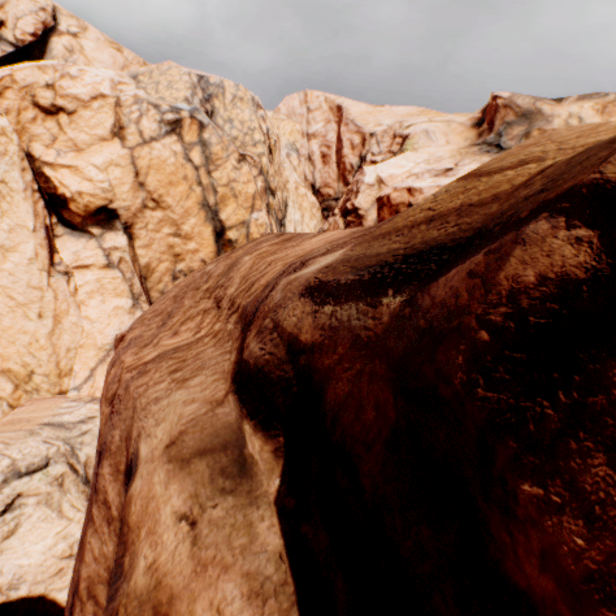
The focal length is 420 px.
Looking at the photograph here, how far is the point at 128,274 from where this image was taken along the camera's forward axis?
23.6 meters

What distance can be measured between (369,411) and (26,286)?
21968 millimetres

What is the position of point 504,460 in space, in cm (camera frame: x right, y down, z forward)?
(60, 47, 138)

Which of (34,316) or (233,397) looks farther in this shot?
(34,316)

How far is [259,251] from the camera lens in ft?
22.7

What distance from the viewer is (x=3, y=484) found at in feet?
43.9

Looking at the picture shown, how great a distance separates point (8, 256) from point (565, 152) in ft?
75.8

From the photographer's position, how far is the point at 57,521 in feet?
45.7

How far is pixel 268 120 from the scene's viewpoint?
35.9 metres

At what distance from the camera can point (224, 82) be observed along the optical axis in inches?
1199

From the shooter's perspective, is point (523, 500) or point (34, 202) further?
point (34, 202)

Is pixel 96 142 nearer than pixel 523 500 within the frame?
No

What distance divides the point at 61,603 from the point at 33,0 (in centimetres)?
3133

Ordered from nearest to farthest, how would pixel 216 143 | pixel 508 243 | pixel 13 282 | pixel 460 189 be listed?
pixel 508 243
pixel 460 189
pixel 13 282
pixel 216 143

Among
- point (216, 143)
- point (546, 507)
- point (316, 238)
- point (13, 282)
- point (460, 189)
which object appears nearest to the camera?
point (546, 507)

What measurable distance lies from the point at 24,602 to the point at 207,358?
45.9ft

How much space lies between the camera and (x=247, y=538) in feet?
11.2

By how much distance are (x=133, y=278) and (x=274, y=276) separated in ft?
68.1

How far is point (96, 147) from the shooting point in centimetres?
2362

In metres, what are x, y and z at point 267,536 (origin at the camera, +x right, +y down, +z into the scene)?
(-0.34, 1.80, 3.42)

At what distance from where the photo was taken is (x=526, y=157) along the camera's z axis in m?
2.91

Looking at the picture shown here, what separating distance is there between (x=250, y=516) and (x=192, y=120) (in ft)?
91.9

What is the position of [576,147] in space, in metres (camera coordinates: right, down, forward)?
(1.60, -0.98, 2.58)
